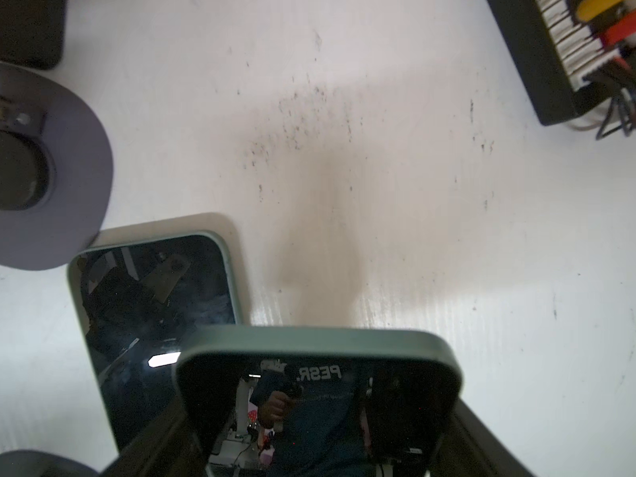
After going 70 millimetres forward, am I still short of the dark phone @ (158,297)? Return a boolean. False
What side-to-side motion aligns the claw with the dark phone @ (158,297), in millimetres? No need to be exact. Left: 77 millimetres.
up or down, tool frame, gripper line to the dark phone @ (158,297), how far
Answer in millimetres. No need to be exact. Up: 3 millimetres.
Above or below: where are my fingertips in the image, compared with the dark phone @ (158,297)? Below.
